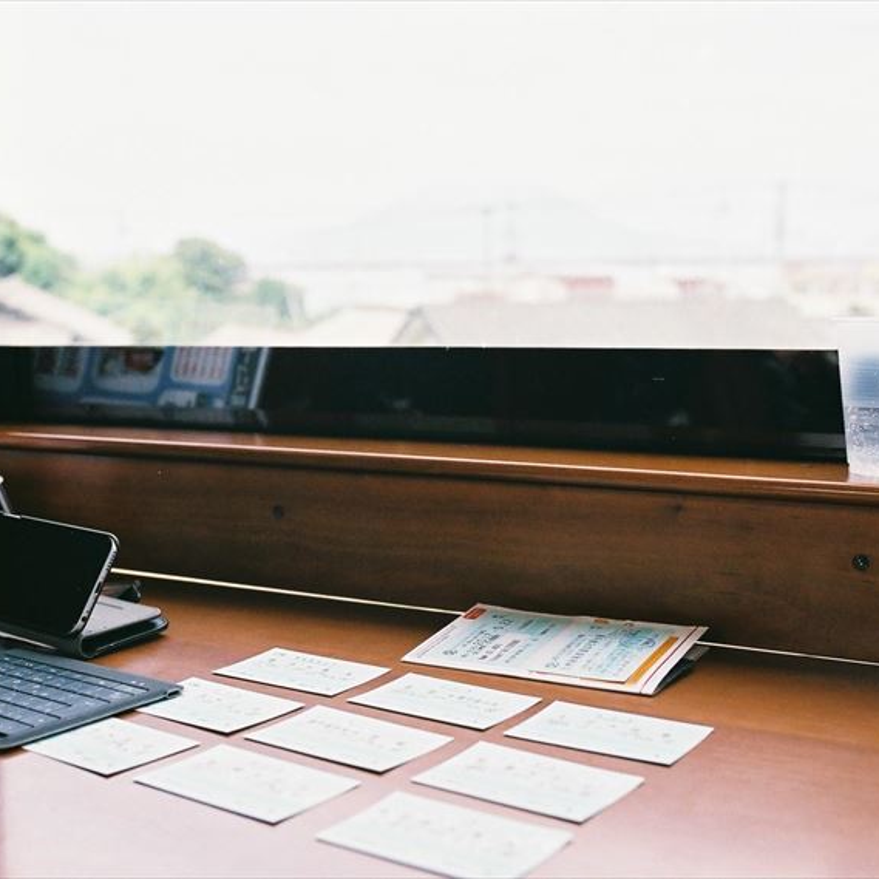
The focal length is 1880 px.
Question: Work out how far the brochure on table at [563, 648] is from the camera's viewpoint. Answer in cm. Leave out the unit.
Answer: 103.3

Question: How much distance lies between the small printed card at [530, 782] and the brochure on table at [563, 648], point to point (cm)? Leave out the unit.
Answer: 18.2

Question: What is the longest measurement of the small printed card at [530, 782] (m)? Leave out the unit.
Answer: 0.099

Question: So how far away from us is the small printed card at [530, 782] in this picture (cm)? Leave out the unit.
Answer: 85.9

